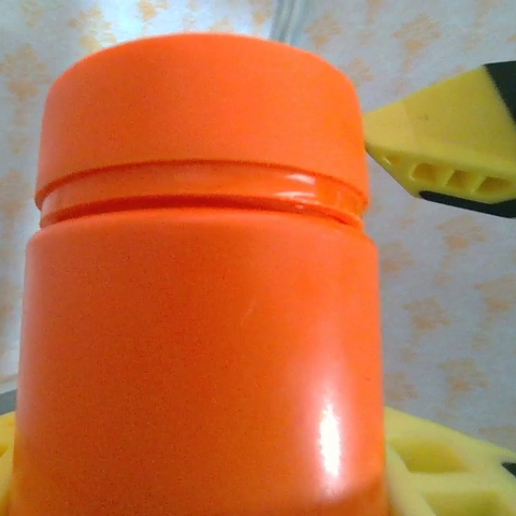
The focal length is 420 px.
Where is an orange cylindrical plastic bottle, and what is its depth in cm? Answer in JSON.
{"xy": [201, 375], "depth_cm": 5.0}
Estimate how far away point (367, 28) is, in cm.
62.2
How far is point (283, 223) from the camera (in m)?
0.05
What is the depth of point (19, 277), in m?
0.50
